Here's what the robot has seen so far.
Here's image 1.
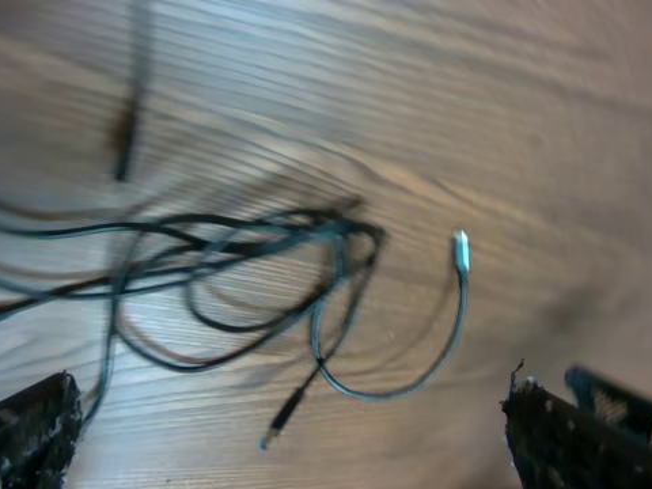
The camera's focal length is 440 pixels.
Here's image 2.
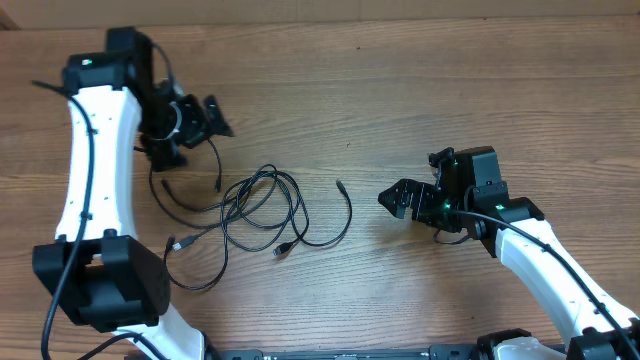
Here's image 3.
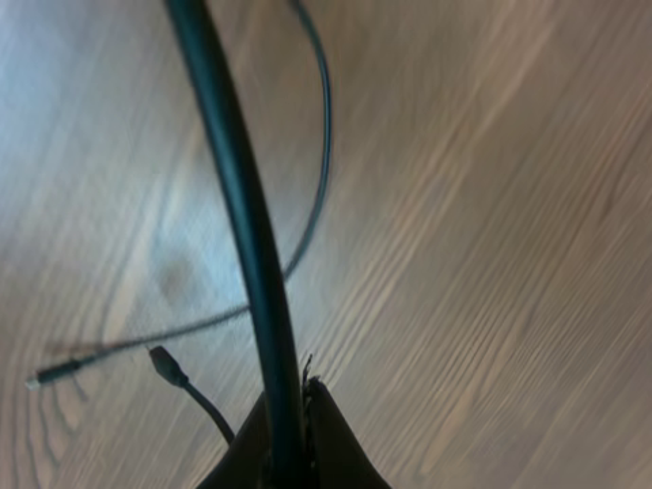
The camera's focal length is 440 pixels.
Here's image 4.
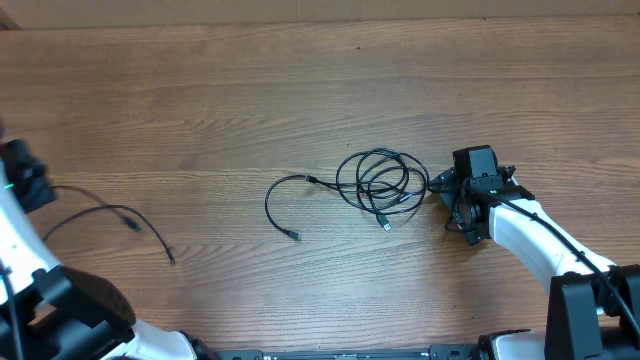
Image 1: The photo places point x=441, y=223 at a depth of 33.8 centimeters.
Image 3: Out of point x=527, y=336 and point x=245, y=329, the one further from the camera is point x=527, y=336.
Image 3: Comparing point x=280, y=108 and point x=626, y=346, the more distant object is point x=626, y=346.
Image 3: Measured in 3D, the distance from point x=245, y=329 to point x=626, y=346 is 32.5 centimeters.
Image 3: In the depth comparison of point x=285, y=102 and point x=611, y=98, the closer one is point x=285, y=102.
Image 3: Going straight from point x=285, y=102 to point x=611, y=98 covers 22.8 centimeters.
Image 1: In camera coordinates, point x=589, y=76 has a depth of 32.8 centimeters.
